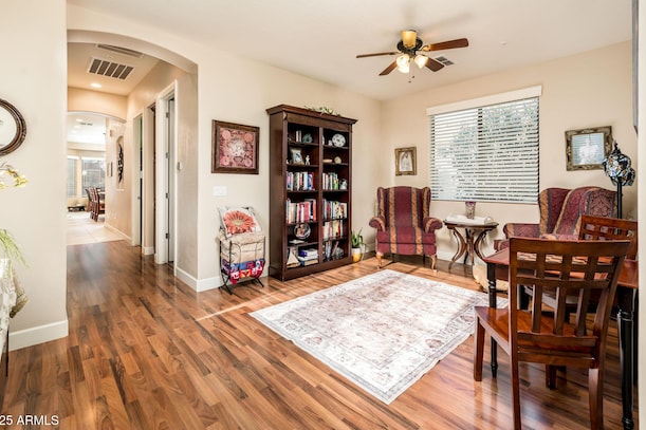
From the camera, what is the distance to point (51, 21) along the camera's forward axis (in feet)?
7.45

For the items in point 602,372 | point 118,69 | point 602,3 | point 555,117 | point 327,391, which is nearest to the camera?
point 602,372

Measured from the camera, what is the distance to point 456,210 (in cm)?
485

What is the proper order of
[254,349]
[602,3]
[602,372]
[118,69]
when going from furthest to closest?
[118,69], [602,3], [254,349], [602,372]

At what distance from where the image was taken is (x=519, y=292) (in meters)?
2.22

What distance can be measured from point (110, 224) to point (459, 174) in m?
7.89

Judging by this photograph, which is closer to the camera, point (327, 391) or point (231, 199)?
point (327, 391)

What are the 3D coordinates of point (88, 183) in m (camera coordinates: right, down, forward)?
(-9.58, -1.29, 12.82)

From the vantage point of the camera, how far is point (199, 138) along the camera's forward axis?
136 inches

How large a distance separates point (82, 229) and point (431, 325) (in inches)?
337

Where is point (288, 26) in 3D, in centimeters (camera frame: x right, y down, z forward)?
(-34, -183, 308)

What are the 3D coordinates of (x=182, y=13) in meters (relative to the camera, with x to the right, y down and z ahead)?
(-1.26, -1.81, 2.82)

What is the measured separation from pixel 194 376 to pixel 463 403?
1.56 metres

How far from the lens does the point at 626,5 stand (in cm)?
271

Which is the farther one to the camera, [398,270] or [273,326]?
[398,270]

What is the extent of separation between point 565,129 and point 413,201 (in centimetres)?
201

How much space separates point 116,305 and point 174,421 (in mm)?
1916

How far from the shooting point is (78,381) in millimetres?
1837

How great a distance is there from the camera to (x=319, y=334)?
2465mm

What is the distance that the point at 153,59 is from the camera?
4.31 m

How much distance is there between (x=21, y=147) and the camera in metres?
2.20

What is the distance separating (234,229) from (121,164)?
4617 mm
